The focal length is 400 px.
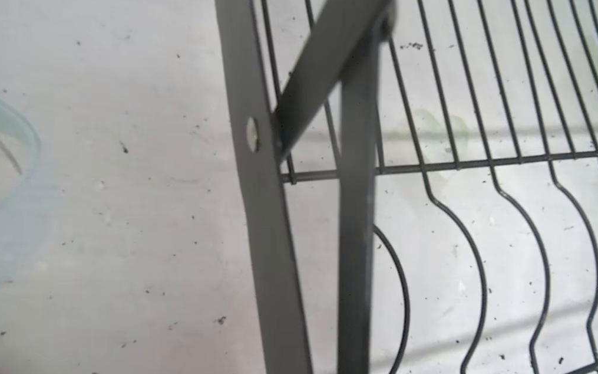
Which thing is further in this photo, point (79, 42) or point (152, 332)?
point (79, 42)

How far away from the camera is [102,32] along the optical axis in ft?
0.55

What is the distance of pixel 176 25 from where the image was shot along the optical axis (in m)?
0.17

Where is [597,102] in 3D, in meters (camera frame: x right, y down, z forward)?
(0.172, -0.046, 0.211)

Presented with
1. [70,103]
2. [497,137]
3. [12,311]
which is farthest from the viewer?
[497,137]

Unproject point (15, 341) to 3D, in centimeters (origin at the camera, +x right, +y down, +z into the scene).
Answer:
(-8.3, 4.4, 12.9)

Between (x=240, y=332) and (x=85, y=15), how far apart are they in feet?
0.40

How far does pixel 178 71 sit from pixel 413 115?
9.7cm

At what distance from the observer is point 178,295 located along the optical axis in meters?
0.14

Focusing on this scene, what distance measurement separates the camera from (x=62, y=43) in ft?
0.53

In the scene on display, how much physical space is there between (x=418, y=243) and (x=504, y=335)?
0.181 feet

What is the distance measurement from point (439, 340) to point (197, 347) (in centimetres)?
9.3

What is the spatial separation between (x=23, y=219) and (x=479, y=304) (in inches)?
6.64

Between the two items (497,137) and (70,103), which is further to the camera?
(497,137)

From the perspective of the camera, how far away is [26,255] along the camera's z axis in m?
0.14

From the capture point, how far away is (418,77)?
0.594 ft

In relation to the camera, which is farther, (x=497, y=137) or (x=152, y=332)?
(x=497, y=137)

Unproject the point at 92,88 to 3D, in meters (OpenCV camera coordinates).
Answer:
(-0.071, -0.031, 0.159)

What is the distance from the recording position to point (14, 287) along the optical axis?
0.13m

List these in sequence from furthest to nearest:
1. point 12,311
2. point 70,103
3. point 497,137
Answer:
point 497,137, point 70,103, point 12,311

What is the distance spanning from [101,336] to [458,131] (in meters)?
0.16

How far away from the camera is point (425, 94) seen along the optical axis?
17.9cm

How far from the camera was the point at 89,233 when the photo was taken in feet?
0.47
